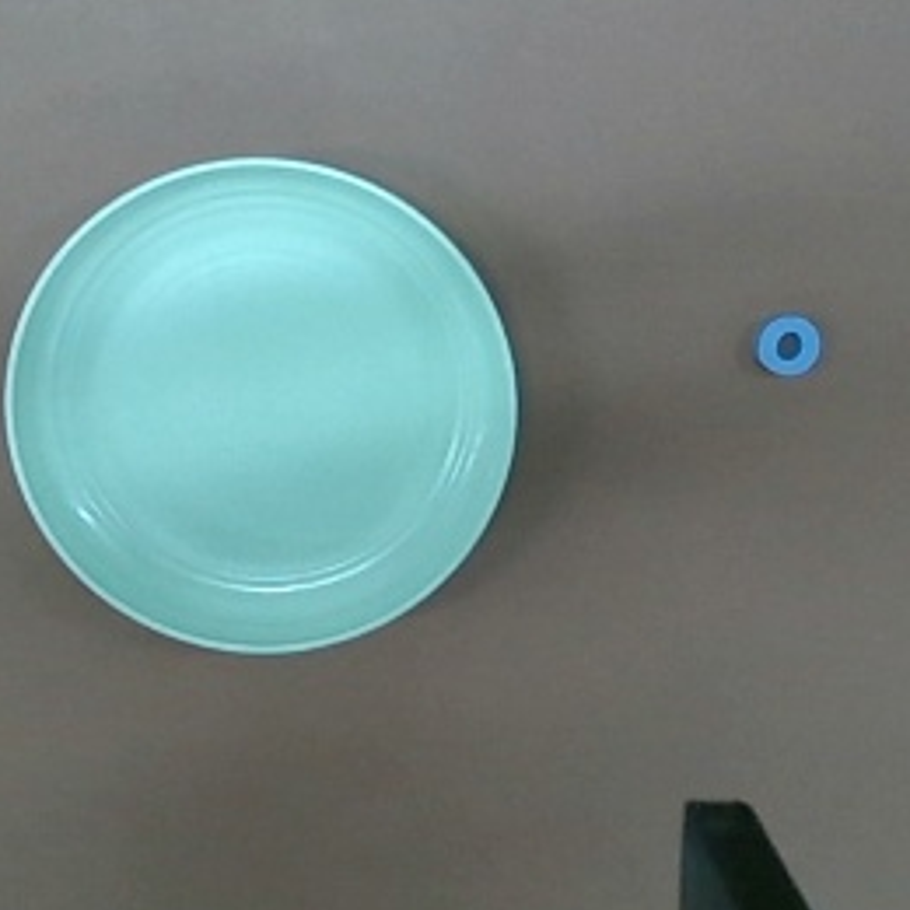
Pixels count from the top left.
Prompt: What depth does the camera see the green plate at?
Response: 54.3 centimetres

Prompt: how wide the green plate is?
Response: 19.6 centimetres

